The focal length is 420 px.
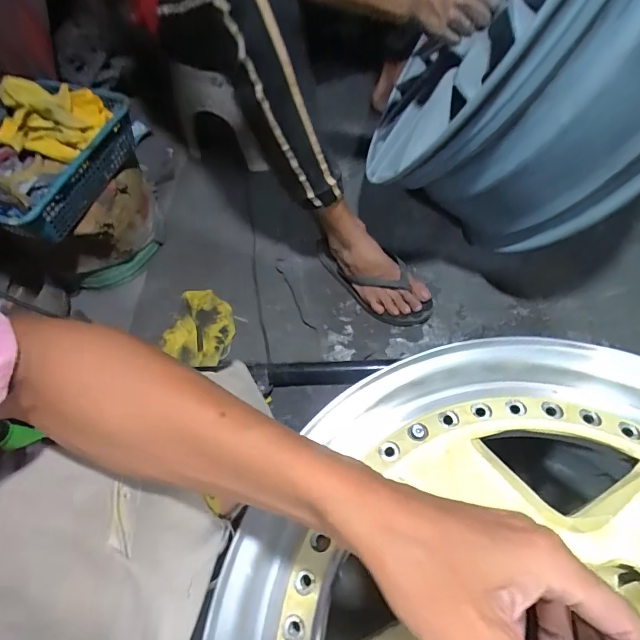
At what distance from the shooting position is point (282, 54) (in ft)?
1.616

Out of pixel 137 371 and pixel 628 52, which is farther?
pixel 628 52

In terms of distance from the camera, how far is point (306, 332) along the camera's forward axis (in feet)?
2.591

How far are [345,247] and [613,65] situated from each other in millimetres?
465

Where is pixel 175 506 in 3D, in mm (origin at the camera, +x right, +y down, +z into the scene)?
(-96, 123, 284)

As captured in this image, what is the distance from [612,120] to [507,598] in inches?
19.94

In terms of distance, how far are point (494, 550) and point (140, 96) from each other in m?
1.358

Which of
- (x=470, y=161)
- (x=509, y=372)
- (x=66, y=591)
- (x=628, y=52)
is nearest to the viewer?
(x=66, y=591)

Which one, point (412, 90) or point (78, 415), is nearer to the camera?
point (78, 415)

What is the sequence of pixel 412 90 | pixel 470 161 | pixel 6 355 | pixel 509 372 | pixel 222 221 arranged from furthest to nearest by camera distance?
pixel 222 221 → pixel 412 90 → pixel 470 161 → pixel 509 372 → pixel 6 355

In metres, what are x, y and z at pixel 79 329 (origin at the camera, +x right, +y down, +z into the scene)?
(-0.157, 0.006, 0.275)

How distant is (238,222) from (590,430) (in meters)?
0.770

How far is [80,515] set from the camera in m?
0.283

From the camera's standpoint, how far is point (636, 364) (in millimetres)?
339

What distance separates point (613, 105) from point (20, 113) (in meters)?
0.868

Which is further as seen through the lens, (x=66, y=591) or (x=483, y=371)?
(x=483, y=371)

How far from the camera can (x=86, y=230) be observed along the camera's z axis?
2.358ft

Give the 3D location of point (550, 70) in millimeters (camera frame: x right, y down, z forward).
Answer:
(242, -262, 439)

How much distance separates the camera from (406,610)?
18.9cm

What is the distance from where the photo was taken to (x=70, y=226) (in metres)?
0.702

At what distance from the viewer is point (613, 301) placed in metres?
0.771

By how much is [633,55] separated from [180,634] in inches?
26.42

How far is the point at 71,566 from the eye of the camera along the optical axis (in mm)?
281
